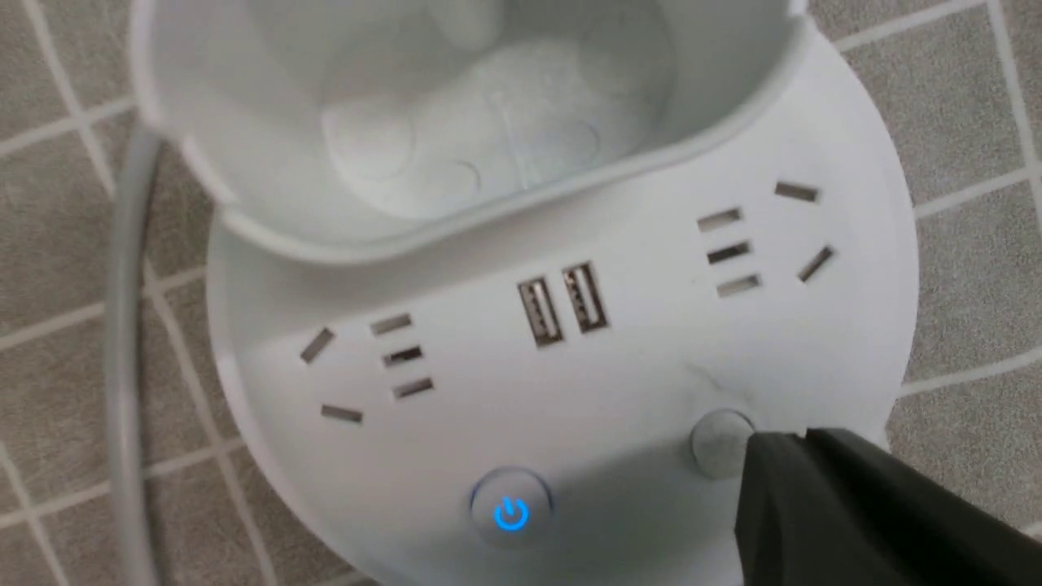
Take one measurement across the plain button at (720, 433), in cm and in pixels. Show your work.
Physical span ≈ 1.4 cm
Endpoints: (708, 477), (728, 409)
Span in the image = sqrt((728 - 708)^2 + (477 - 409)^2) = 71 px
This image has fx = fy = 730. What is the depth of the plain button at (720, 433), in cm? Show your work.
Distance from the camera = focal length * physical span / span in the image = 730 * 1.4 / 71 = 14.4 cm
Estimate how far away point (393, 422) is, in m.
0.141
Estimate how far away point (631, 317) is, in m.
0.139
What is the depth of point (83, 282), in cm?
16.8
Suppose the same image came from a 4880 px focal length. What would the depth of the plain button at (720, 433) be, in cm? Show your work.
Distance from the camera = focal length * physical span / span in the image = 4880 * 1.4 / 71 = 96.2 cm
